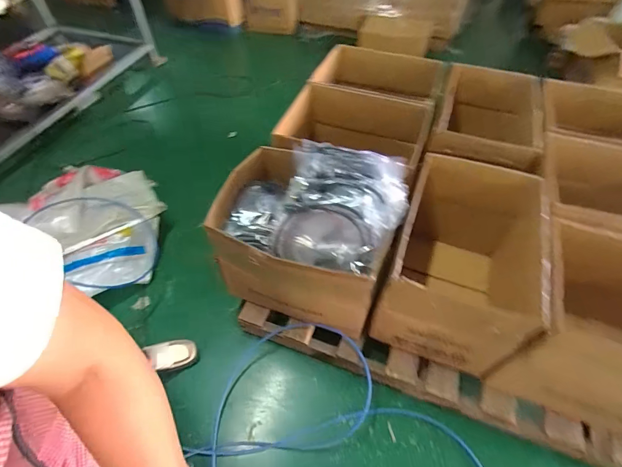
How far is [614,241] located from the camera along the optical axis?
0.912 metres

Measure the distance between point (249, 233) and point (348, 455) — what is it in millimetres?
723

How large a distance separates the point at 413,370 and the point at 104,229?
1.199 meters

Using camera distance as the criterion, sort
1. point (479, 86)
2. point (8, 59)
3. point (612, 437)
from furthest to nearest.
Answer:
point (8, 59) > point (479, 86) > point (612, 437)

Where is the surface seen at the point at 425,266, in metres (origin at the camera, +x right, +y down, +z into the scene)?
(0.430, 0.123, 1.270)

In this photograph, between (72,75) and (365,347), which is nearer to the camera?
(365,347)

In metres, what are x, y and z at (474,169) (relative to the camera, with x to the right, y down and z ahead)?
(0.524, -0.206, 1.081)

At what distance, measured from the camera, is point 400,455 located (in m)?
1.005

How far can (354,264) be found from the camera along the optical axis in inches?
34.57

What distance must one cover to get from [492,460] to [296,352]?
79.2cm

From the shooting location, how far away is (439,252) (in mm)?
1303

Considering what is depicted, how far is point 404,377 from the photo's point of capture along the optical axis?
1.051 m

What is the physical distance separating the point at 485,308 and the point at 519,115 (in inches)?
42.08

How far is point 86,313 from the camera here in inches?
10.57

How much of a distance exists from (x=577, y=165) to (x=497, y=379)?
776mm

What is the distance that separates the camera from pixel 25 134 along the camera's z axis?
2042 millimetres

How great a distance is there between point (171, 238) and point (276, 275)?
735 mm

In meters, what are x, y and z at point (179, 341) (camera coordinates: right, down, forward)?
(-0.444, 0.365, 1.143)

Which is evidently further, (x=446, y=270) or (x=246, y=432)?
(x=446, y=270)

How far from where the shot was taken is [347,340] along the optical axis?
109.8 cm

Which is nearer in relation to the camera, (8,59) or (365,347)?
(365,347)

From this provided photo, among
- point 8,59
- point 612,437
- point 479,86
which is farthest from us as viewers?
point 8,59

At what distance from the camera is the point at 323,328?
1.109 metres
